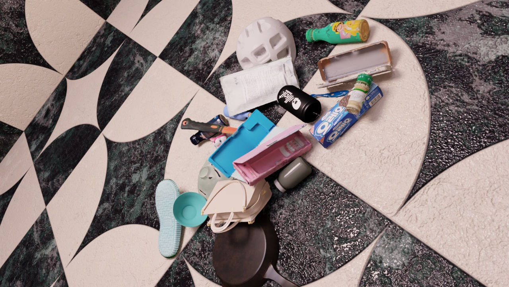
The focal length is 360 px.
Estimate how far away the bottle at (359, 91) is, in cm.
99.4
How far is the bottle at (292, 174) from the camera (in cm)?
106.7
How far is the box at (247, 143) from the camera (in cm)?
115.5
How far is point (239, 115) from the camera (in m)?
1.304
